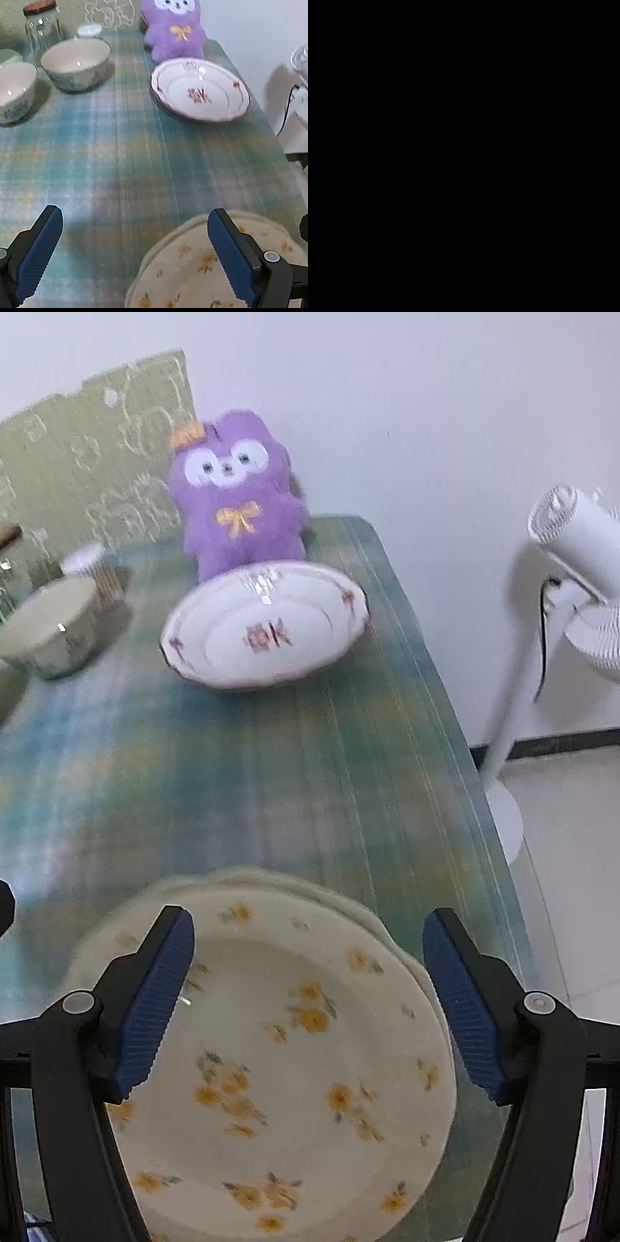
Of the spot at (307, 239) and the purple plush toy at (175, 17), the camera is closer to the spot at (307, 239).
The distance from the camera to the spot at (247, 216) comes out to 9.0 inches.
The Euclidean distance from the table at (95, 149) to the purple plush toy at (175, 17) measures 12.3 inches.
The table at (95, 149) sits 12.2 inches from the camera.
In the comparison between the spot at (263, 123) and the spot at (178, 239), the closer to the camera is the spot at (178, 239).
